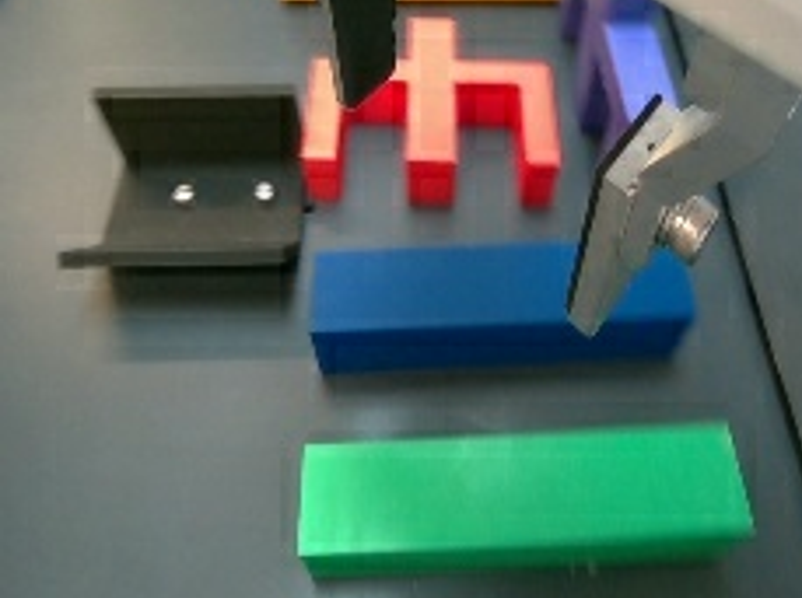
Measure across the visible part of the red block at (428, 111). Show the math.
Real size ≈ 15.7 cm
Opposite edges: (306, 111), (555, 111)
Size in the image = 555 - 306 = 249 px
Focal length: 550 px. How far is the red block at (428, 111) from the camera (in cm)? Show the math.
Distance from the camera = focal length · real size / size in the image = 550 · 15.7 / 249 = 34.7 cm
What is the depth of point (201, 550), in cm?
26.4
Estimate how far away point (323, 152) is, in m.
0.33
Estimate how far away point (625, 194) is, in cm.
11.1
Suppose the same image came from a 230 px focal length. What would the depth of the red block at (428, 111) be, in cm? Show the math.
Distance from the camera = focal length · real size / size in the image = 230 · 15.7 / 249 = 14.5 cm
